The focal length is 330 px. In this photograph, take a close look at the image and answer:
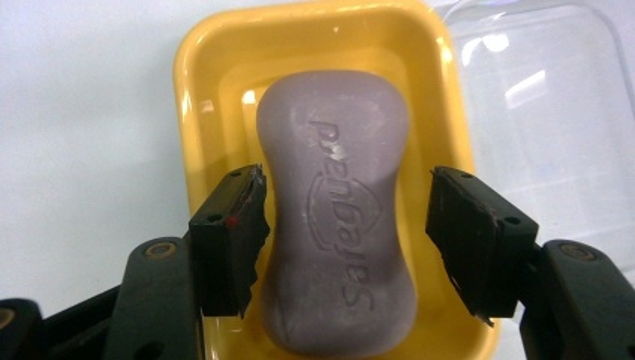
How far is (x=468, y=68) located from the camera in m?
0.144

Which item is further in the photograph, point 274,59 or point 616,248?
point 616,248

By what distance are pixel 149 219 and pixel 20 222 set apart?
5.3 centimetres

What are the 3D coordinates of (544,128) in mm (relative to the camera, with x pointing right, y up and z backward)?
(101, 23, -144)

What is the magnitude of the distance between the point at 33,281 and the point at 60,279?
1.1cm

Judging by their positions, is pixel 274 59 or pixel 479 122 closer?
pixel 274 59

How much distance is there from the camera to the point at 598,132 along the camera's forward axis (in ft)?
0.476

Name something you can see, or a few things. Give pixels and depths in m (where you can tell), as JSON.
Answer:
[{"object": "purple soap bar", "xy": [337, 203]}, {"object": "yellow soap dish", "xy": [202, 83], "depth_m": 0.108}]

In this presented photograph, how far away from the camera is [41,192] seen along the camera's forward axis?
5.30 inches

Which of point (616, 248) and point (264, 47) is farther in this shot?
point (616, 248)

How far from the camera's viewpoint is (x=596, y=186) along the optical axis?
5.68 inches

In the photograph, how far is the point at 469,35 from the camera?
144mm

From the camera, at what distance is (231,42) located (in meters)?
0.108

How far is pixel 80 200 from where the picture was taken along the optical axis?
0.135m

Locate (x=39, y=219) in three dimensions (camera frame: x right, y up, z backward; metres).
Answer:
(-0.116, -0.016, -0.134)

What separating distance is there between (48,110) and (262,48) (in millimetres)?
98

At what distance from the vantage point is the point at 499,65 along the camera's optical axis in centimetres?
14.4

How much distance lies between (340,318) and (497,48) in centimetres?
13.6
